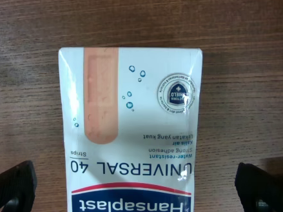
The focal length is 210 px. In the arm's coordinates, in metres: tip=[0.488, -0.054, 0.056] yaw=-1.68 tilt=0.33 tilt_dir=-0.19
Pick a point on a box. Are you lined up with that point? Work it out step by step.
Box: at (129, 121)
Where the gripper would land: (139, 152)
Offset right in the picture ≈ -0.006 m
Offset up in the picture ≈ 0.017 m
Picture right, in the arm's axes = (cos(yaw), sin(yaw)) = (cos(-1.68), sin(-1.68)) = (-0.109, -0.994)
Picture up, in the arm's axes = (-sin(yaw), cos(yaw)) = (0.994, -0.109)
Move = offset right × picture right + offset up × picture up = -0.006 × (-0.109, -0.994) + 0.017 × (0.994, -0.109) = (0.018, 0.004) m
Goal = tip + move = (0.488, -0.054) + (0.018, 0.004) = (0.506, -0.050) m
Length of the move = √(0.018² + 0.004²) = 0.018 m
Lined up (within 0.02 m)? 0.018 < 0.02, so yes
